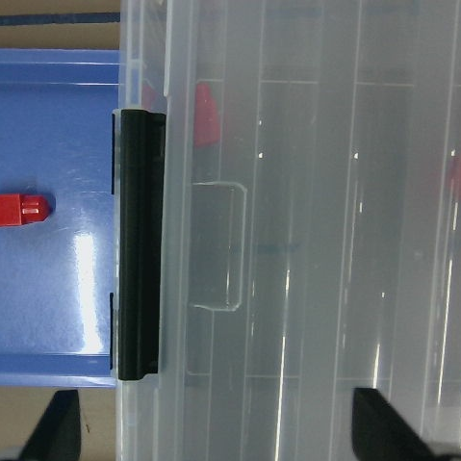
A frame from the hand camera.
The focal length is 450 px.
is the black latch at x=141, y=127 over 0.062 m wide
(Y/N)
N
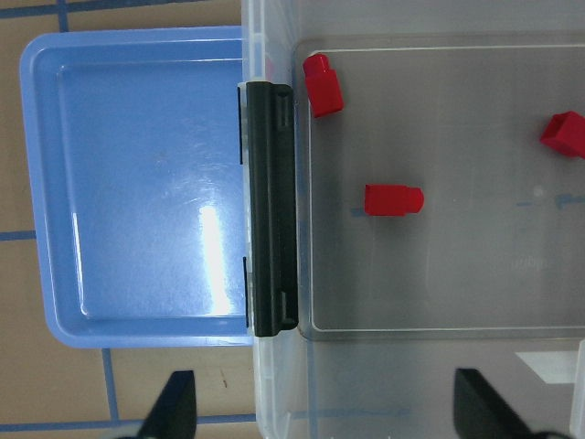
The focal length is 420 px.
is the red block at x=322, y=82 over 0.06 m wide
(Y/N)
N
